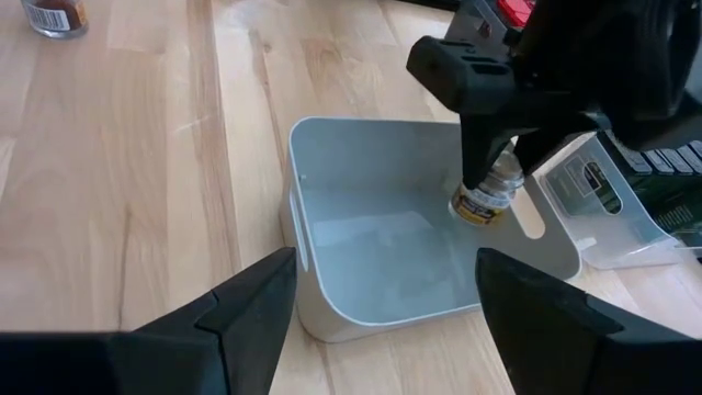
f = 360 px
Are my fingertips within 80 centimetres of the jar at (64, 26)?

Yes.

